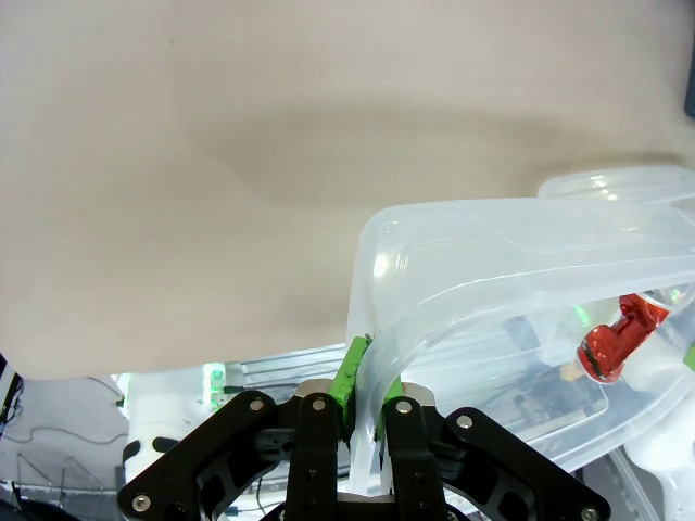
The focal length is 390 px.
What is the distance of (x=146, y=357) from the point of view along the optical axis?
40.4 centimetres

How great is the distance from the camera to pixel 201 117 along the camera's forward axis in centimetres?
27.0

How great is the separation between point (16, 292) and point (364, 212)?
37.8 centimetres

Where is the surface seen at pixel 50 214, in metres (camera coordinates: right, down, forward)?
(-0.266, -0.047, 0.280)

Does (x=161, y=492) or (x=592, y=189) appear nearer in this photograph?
(x=161, y=492)

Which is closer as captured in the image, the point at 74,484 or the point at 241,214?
the point at 241,214

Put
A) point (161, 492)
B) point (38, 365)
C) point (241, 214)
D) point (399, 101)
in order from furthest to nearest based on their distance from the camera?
point (38, 365), point (241, 214), point (399, 101), point (161, 492)

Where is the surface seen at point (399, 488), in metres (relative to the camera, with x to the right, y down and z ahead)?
(0.011, 0.049, 0.077)

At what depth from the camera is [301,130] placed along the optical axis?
29.4cm

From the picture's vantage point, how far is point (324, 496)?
75 mm

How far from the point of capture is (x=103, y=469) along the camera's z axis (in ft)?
6.74

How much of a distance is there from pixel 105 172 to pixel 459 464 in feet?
1.04

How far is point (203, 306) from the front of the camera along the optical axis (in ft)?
1.24

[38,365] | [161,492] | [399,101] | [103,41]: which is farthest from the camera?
[38,365]

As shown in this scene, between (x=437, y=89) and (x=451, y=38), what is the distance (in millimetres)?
45

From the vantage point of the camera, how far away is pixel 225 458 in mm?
92

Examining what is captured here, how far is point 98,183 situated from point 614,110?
506mm

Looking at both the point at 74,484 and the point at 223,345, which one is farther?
the point at 74,484

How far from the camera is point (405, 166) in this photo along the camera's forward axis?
1.086 feet

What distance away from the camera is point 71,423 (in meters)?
1.74

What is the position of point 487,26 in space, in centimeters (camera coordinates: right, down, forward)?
(11.4, -19.5, 26.5)

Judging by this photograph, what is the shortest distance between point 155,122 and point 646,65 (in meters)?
0.49

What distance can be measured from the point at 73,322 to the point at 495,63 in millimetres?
488
